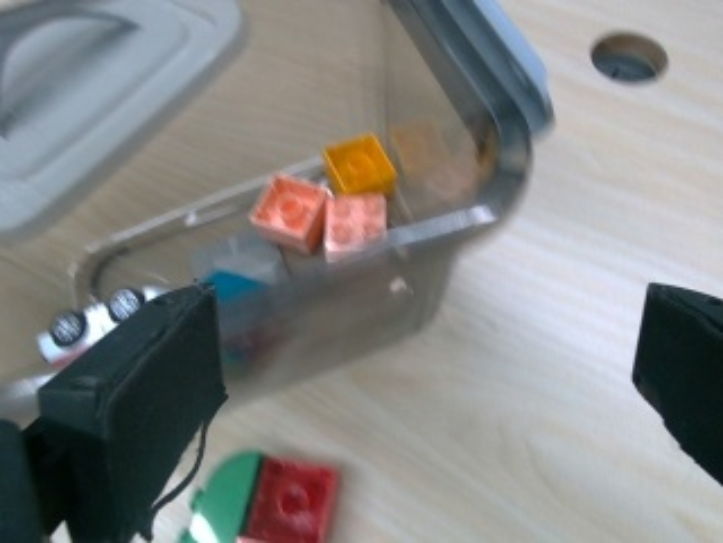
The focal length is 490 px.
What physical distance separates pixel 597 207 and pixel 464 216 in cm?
17.7

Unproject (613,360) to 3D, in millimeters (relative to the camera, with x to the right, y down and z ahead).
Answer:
(125, 44, 236)

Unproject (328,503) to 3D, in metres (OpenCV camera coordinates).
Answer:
(-0.013, 0.097, 0.207)

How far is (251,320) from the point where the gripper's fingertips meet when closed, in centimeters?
4.7

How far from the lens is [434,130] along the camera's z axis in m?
0.203

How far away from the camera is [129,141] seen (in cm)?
33.2

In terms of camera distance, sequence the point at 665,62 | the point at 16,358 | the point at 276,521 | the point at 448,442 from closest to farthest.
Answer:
the point at 276,521 < the point at 448,442 < the point at 16,358 < the point at 665,62

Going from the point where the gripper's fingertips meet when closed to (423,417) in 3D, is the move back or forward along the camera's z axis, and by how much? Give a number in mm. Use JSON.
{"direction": "forward", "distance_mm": 124}

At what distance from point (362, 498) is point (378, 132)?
7.61 inches

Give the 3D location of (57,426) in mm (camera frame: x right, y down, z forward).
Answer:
(-38, 19, 63)

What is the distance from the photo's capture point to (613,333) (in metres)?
0.242

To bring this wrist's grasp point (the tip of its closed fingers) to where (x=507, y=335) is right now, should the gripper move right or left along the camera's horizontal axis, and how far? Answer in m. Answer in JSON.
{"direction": "right", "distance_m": 0.060}

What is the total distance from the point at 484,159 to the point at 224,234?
0.612 ft

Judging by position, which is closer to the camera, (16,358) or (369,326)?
(369,326)

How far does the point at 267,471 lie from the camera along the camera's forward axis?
21.4 cm

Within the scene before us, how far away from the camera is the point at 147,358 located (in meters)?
0.070

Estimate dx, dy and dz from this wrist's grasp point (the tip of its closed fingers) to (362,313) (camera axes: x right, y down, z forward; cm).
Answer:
(-1.4, 1.0, 8.7)

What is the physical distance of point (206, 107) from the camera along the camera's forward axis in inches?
13.48

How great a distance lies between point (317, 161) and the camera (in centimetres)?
31.0

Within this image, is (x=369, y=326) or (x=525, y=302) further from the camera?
(x=525, y=302)

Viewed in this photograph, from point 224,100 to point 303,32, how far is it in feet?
0.260

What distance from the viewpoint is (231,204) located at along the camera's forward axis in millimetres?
303

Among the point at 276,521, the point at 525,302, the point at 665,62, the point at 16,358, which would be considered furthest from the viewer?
the point at 665,62

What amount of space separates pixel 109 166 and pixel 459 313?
24.4 cm

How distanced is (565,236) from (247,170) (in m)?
0.196

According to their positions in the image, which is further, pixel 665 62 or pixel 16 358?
pixel 665 62

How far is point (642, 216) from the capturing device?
0.268 meters
